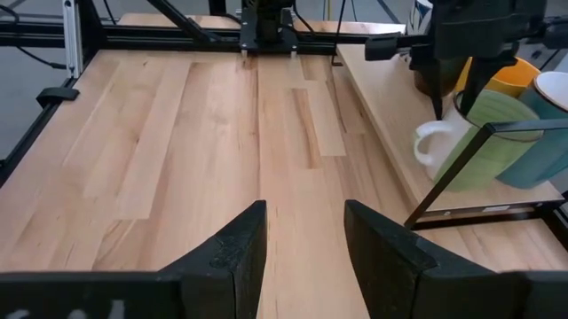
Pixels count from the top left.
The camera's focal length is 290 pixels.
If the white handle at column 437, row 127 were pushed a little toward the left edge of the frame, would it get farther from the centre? no
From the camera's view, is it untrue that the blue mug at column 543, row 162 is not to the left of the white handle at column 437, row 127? no
